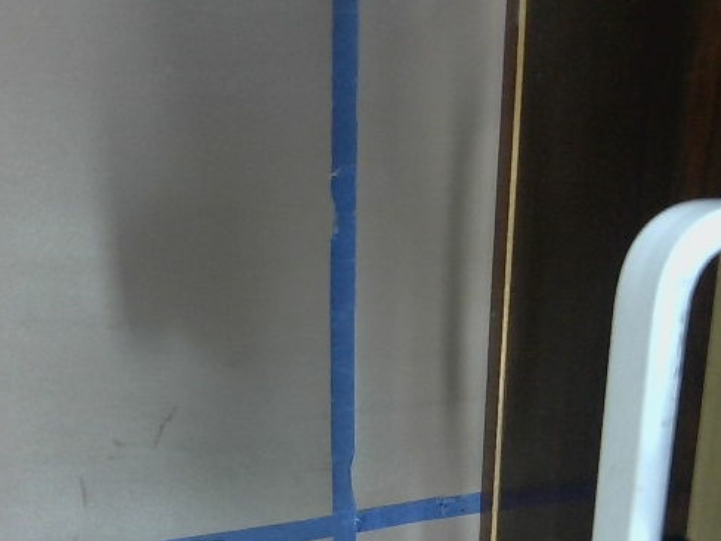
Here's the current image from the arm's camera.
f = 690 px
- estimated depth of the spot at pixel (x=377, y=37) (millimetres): 268
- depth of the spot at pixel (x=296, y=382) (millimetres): 288
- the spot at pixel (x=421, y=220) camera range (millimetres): 287
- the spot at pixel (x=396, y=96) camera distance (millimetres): 274
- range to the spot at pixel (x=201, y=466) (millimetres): 284
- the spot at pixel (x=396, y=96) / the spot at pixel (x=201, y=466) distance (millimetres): 169
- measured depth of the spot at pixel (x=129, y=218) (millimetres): 258
